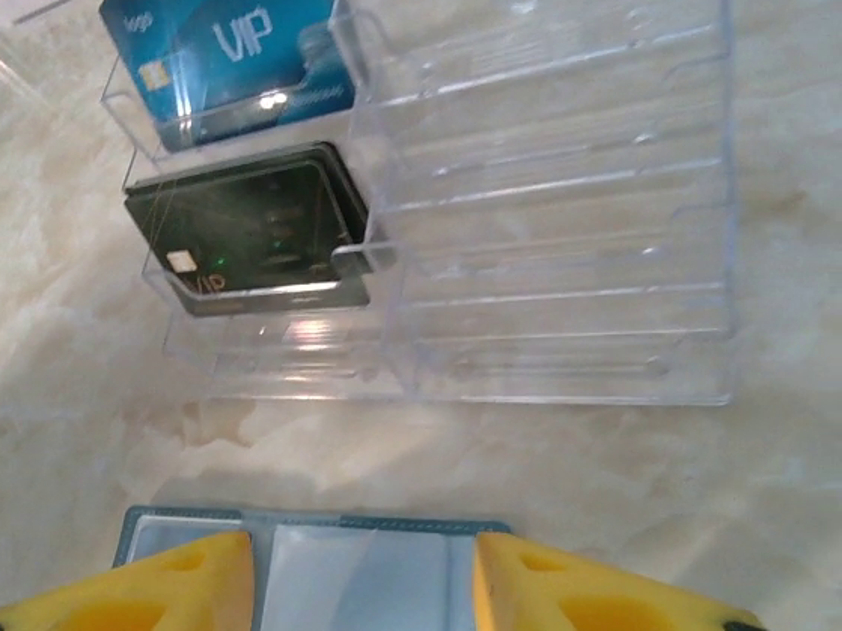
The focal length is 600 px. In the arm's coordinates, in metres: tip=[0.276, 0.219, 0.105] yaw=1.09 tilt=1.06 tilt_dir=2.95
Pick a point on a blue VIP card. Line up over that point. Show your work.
Blue VIP card: pixel (226, 39)
Spot straight below the gripper: (516, 619)
Gap right in the picture ≈ -0.046 m
Gap up in the picture ≈ 0.168 m
Picture right, in the arm's axes = (cos(yaw), sin(yaw)) = (cos(1.09), sin(1.09)) = (0.462, 0.887)
Picture up, in the arm's axes = (-sin(yaw), cos(yaw)) = (-0.887, 0.462)
Move = gap right × picture right + gap up × picture up = -0.046 × (0.462, 0.887) + 0.168 × (-0.887, 0.462) = (-0.170, 0.037) m
Goal = tip + move = (0.276, 0.219) + (-0.170, 0.037) = (0.106, 0.256) m
Length of the move = √((-0.170)² + 0.037²) = 0.174 m
Lined up before moving (within 0.02 m)? 0.174 ≥ 0.02, so no
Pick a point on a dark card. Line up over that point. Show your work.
Dark card: pixel (256, 228)
Spot straight below the gripper: (516, 619)
Gap right in the picture ≈ -0.058 m
Gap up in the picture ≈ 0.121 m
Picture right, in the arm's axes = (cos(yaw), sin(yaw)) = (cos(1.09), sin(1.09)) = (0.462, 0.887)
Picture up, in the arm's axes = (-sin(yaw), cos(yaw)) = (-0.887, 0.462)
Move = gap right × picture right + gap up × picture up = -0.058 × (0.462, 0.887) + 0.121 × (-0.887, 0.462) = (-0.134, 0.004) m
Goal = tip + move = (0.276, 0.219) + (-0.134, 0.004) = (0.142, 0.223) m
Length of the move = √((-0.134)² + 0.004²) = 0.134 m
Lined up before moving (within 0.02 m)? 0.134 ≥ 0.02, so no
